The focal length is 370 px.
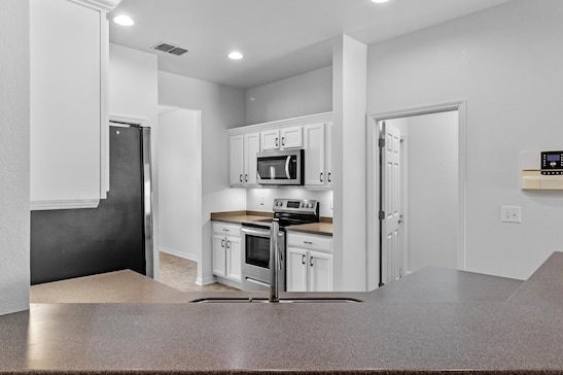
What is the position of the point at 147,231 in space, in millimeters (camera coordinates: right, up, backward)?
(-1218, -397, -3402)

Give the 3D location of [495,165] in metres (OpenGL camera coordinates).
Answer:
(1.61, 0.17, -2.81)

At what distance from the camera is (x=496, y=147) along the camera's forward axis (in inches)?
110

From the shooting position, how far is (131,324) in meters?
0.74

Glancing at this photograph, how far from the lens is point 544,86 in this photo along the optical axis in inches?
102

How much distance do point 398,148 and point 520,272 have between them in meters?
1.88

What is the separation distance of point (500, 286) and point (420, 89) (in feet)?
6.46

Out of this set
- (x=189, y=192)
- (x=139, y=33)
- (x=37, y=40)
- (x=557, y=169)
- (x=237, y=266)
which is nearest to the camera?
(x=37, y=40)

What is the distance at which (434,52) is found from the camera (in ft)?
10.3

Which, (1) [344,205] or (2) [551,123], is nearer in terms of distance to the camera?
(2) [551,123]

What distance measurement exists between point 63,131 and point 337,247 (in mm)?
2674

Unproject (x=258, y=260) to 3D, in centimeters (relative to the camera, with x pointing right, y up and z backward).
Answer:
(-26, -84, -435)

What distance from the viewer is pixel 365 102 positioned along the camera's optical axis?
3611mm

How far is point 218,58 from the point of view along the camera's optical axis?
3.98m

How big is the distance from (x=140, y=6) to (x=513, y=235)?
10.5ft

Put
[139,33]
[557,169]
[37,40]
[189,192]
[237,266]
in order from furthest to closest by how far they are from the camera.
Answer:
[189,192] > [237,266] > [139,33] > [557,169] > [37,40]

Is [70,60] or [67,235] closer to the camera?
[70,60]

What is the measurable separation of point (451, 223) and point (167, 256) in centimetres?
489

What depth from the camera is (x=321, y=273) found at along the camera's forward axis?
372cm

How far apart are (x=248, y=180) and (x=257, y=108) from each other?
1082 mm

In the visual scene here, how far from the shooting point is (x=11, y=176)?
79 cm

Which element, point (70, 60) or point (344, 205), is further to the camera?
point (344, 205)

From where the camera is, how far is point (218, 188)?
16.8 feet
